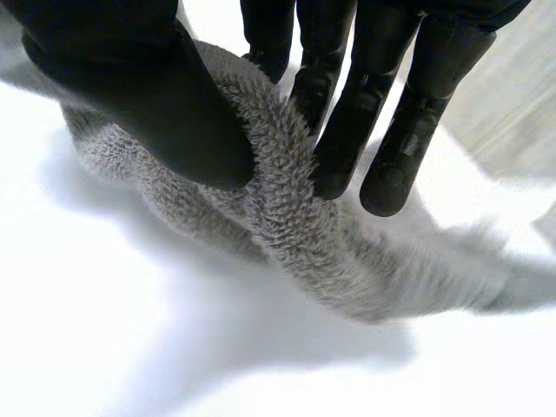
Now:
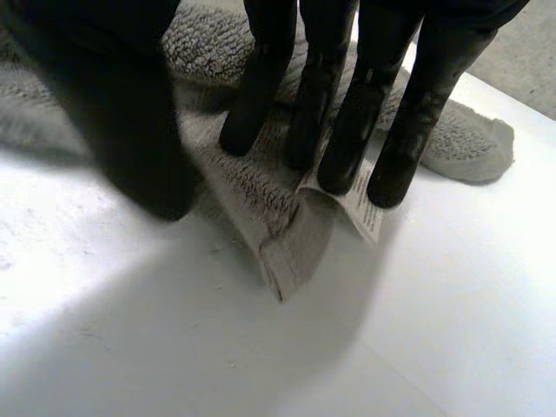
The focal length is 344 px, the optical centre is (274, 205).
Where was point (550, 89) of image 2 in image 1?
out of view
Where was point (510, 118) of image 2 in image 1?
out of view
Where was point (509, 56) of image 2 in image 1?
out of view
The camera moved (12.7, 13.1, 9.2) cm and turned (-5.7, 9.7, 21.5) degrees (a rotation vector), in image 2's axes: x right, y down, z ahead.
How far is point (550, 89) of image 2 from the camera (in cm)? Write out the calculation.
In image 1: out of view, so can't triangulate
Depth ≈ 47.4 cm
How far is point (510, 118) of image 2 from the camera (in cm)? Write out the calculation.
In image 1: out of view, so can't triangulate
Depth ≈ 43.5 cm
